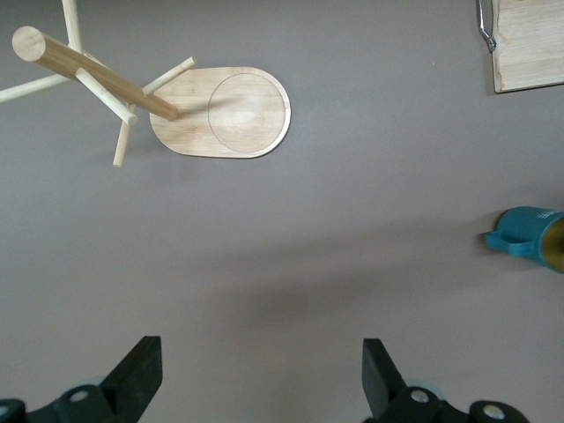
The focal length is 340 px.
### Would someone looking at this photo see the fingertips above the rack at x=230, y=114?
no

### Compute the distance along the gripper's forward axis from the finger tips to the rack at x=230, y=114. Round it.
approx. 38 centimetres

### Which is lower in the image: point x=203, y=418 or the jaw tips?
point x=203, y=418

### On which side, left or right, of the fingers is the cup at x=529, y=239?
right

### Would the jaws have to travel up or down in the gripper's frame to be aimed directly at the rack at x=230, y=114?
up

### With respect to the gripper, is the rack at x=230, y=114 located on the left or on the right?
left

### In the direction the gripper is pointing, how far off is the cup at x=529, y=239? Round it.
approx. 29 centimetres

